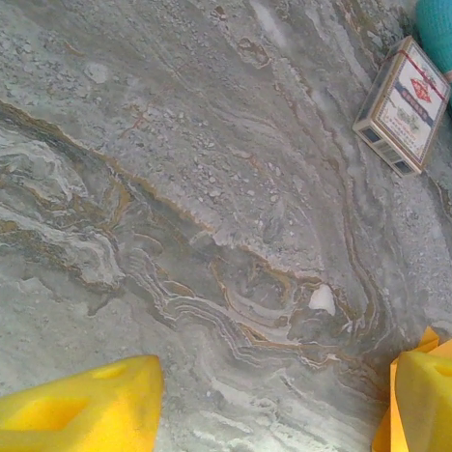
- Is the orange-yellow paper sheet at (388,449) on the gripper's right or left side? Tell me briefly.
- Right, judging by the image.
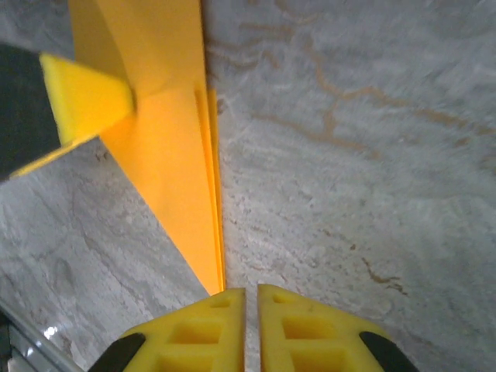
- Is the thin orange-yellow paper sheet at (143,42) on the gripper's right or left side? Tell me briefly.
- Left, judging by the image.
